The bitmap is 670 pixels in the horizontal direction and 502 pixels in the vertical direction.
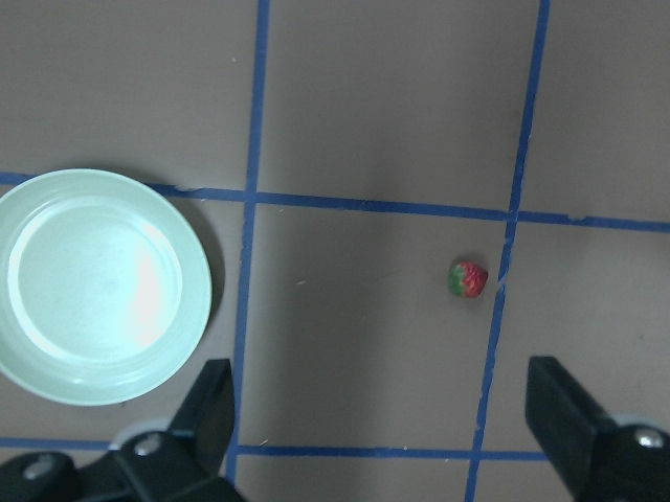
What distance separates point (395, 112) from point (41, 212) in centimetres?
30.8

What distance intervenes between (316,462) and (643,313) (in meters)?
0.352

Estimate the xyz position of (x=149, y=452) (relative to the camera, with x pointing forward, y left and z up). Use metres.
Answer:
(0.097, 0.039, -0.040)

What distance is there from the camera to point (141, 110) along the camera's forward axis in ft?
1.334

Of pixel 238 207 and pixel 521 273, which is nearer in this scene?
pixel 238 207

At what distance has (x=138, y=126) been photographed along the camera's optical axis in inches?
16.08

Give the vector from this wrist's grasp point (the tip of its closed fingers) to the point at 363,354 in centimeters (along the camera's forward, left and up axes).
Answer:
(30.2, -0.8, -6.0)

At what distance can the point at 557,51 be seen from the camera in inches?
16.87

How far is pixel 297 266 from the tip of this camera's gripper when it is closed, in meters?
0.287

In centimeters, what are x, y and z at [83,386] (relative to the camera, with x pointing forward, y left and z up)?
(42.6, 22.7, -12.0)

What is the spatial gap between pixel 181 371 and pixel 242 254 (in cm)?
12.3

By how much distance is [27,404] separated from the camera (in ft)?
1.447

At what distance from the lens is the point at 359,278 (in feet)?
1.470

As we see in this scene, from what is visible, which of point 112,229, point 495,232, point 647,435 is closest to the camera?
point 647,435

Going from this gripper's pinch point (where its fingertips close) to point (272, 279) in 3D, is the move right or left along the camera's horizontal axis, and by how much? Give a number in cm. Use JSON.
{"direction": "left", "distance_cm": 7.5}

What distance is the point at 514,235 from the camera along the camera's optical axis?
0.454 meters

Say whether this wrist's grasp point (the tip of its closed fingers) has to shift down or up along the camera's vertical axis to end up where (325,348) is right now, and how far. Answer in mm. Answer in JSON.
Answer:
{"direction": "down", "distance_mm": 54}

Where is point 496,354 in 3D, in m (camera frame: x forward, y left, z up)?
(0.473, -0.148, -0.101)

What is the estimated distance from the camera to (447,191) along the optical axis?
44.1cm

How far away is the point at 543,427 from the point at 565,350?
38.7 centimetres

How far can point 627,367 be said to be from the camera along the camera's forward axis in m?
0.489

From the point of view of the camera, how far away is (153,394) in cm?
44.9

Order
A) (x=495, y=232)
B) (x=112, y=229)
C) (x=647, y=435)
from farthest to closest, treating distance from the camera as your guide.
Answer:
(x=495, y=232) > (x=112, y=229) > (x=647, y=435)

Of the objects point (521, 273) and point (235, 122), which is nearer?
point (235, 122)

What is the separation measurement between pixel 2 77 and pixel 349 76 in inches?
11.07

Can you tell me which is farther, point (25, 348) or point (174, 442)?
point (25, 348)

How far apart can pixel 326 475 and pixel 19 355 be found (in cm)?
29.8
